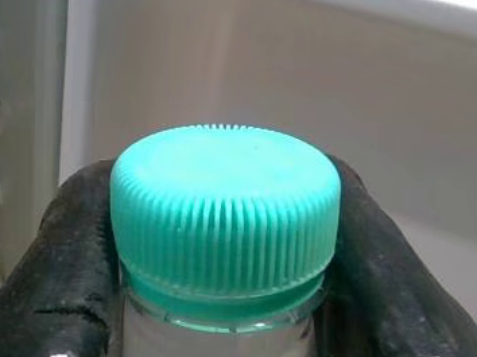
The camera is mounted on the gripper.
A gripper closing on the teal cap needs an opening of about 3 centimetres.
